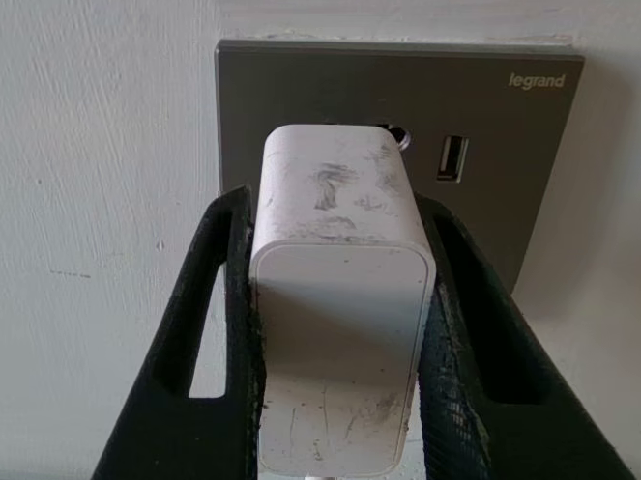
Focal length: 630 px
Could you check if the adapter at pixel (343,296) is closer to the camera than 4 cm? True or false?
false
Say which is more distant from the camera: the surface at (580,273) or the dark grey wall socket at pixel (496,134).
surface at (580,273)
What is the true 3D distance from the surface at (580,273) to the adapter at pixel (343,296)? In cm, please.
12.4
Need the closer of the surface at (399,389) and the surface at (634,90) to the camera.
surface at (399,389)
